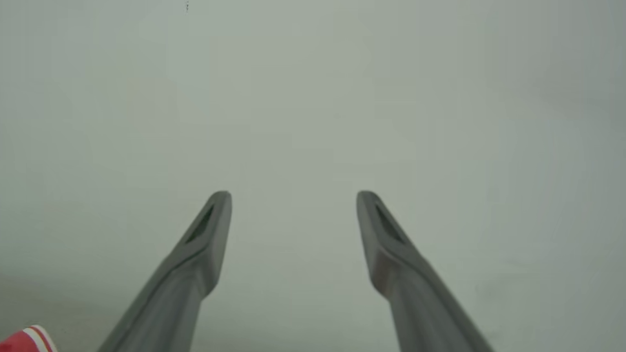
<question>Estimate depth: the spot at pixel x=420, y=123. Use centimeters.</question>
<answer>57.5 cm</answer>
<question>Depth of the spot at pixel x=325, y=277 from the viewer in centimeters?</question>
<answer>59.8 cm</answer>
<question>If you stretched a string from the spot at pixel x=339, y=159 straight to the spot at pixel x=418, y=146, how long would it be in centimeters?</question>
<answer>14.3 cm</answer>
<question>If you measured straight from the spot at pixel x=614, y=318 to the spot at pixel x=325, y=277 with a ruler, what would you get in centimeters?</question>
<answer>55.8 cm</answer>
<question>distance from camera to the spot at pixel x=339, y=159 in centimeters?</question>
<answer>58.1 cm</answer>
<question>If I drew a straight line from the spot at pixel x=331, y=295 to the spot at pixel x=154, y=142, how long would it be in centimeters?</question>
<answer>44.9 cm</answer>
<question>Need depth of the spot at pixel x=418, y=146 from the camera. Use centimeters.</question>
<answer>57.8 cm</answer>
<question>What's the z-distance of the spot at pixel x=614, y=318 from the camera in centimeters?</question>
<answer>60.0 cm</answer>
